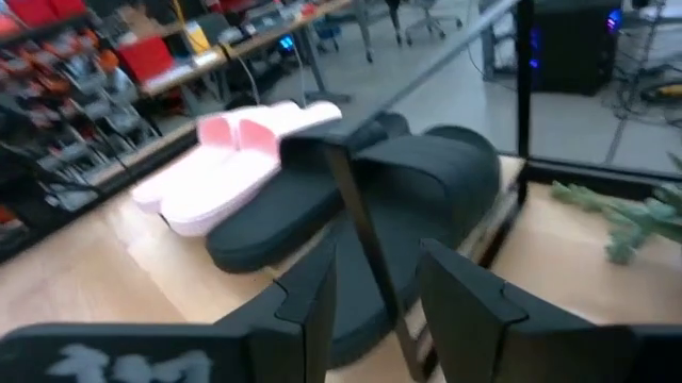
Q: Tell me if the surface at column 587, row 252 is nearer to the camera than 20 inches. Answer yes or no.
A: Yes.
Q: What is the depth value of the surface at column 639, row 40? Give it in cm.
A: 201.3 centimeters.
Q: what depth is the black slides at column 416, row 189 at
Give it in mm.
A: 252 millimeters.
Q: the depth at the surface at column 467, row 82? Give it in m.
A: 2.630 meters.
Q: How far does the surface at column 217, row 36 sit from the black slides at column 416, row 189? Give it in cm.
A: 303.6 centimeters.
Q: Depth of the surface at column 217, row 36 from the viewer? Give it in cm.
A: 279.0 centimeters.
